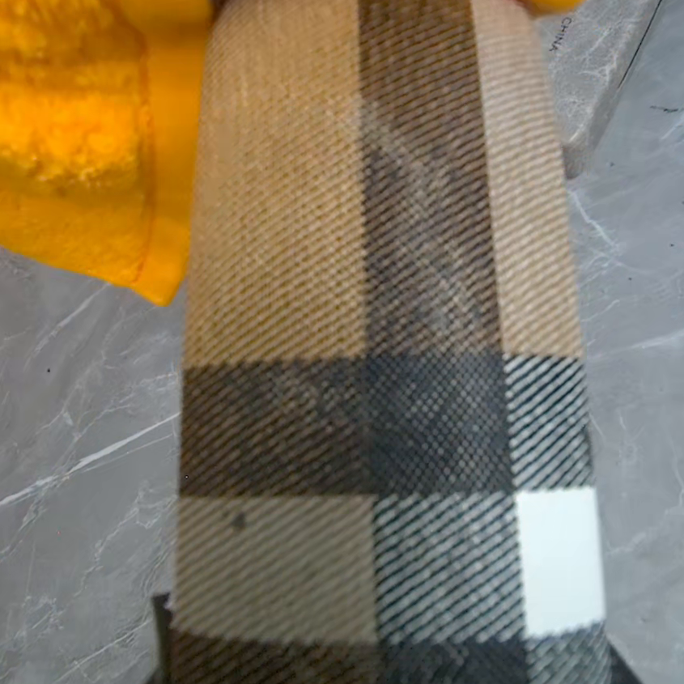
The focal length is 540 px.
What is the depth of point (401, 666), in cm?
6.1
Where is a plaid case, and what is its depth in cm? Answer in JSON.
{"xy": [375, 288], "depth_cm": 7.0}
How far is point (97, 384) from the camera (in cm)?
41.4
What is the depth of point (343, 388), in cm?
6.7
